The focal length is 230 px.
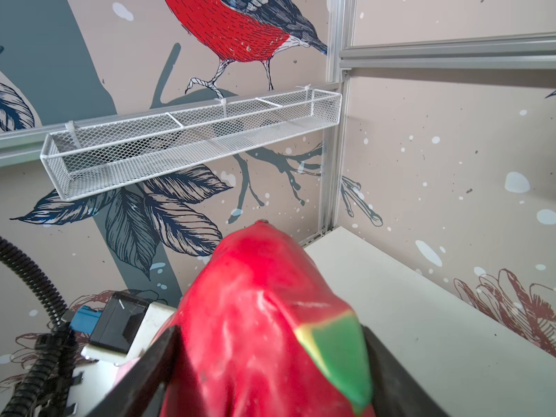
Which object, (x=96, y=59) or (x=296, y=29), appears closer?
(x=96, y=59)

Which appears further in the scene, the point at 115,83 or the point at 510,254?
the point at 510,254

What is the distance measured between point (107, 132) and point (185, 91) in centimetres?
14.1

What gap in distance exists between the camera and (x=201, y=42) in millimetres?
373

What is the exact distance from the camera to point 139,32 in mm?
320

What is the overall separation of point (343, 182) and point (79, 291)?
63.3 centimetres

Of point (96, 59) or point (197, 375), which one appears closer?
point (197, 375)

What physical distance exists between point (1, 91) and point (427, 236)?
0.74 metres

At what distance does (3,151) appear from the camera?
10.38 inches

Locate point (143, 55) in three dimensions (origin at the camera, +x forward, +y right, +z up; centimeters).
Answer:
(33.3, -19.9, 21.1)

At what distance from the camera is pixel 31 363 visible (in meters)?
0.39

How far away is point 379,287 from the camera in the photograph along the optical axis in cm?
52.9

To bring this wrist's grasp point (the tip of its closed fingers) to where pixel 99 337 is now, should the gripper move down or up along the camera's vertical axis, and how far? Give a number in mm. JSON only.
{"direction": "down", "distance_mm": 27}

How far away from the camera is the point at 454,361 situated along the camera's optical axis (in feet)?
1.33

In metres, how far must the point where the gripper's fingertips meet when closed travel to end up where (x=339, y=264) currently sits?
0.52

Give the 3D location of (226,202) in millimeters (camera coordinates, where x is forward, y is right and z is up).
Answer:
(517, -116, 12)

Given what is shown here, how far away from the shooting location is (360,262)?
0.59 meters

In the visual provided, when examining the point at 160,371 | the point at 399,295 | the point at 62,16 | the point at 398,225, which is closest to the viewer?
the point at 160,371

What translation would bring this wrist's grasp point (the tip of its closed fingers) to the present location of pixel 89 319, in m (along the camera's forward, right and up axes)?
(0.057, -0.121, -0.020)

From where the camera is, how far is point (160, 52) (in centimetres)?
34.4

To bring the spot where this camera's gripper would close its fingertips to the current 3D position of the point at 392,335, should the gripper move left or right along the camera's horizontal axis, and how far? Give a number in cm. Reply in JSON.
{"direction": "right", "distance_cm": 21.5}

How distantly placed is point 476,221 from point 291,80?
0.44 m

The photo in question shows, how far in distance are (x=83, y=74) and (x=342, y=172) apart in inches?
22.65

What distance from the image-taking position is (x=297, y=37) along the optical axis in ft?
1.53

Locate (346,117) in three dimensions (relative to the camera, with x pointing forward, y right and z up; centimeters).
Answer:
(59.1, 17.0, 21.3)

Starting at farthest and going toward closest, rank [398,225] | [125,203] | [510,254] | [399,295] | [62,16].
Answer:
[398,225], [399,295], [510,254], [125,203], [62,16]

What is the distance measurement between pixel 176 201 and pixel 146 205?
52mm
